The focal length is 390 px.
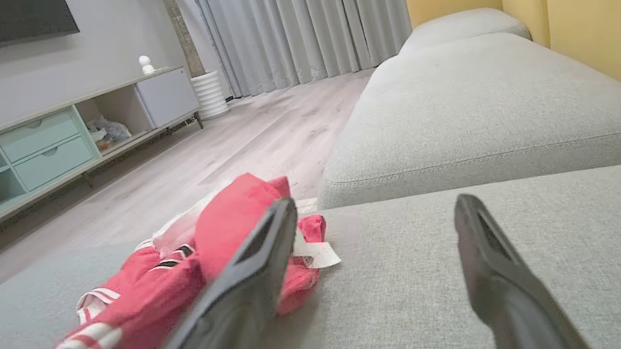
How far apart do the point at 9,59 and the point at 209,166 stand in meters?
1.29

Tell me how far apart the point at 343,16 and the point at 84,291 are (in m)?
3.49

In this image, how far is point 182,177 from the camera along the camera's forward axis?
214.1 cm

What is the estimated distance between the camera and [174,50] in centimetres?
355.3

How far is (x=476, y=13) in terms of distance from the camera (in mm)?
2144

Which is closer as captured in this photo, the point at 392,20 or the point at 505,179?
the point at 505,179

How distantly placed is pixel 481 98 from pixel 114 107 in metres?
2.67

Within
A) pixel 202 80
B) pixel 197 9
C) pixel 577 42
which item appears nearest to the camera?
pixel 577 42

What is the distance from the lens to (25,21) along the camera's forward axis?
2.39 m

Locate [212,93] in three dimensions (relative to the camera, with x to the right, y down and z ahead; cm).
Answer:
(-79.7, -66.9, 341.5)

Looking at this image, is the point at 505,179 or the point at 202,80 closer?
the point at 505,179

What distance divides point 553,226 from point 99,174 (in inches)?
115.95

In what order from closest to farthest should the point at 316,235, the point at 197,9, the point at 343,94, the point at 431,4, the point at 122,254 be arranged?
the point at 316,235 < the point at 122,254 < the point at 431,4 < the point at 343,94 < the point at 197,9

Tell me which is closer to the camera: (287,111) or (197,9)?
(287,111)

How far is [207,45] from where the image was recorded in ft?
13.14

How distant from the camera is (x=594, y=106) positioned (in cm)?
53.0

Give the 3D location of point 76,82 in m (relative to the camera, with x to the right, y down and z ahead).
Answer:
(-1.478, -0.589, 2.736)

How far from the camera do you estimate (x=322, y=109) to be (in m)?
2.64

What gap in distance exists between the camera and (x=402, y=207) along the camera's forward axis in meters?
0.39

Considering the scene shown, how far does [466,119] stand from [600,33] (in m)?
0.50

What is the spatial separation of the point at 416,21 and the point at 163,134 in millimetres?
2162

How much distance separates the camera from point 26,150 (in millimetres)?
2052

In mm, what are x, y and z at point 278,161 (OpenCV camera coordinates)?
(-146, -62, 1911)
